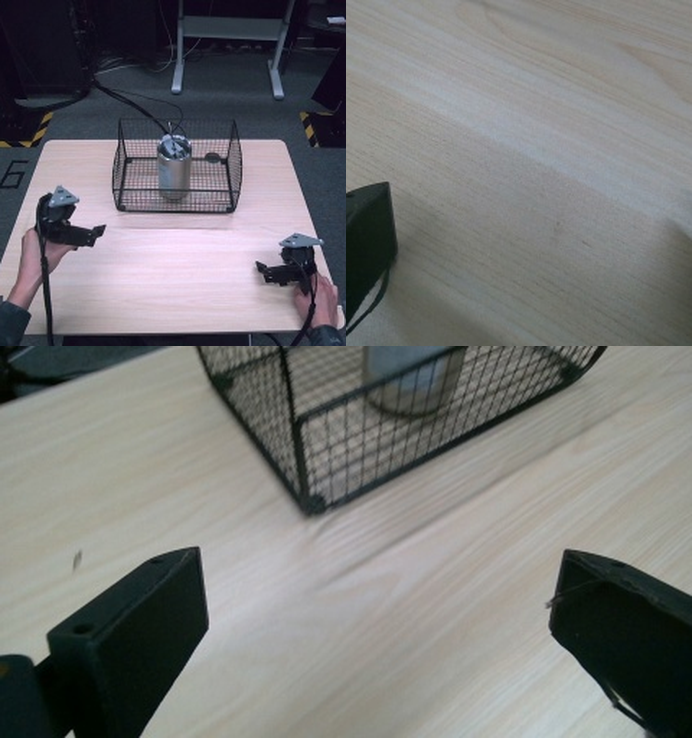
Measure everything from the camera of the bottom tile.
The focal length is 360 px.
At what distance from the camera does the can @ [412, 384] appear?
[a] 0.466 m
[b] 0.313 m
[b] 0.313 m
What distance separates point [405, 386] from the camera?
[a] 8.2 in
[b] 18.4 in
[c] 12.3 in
[c] 12.3 in
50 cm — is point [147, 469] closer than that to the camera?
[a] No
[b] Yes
[b] Yes
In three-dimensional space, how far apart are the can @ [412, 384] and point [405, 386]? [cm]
0.6 cm
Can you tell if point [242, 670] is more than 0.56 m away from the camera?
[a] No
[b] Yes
[a] No
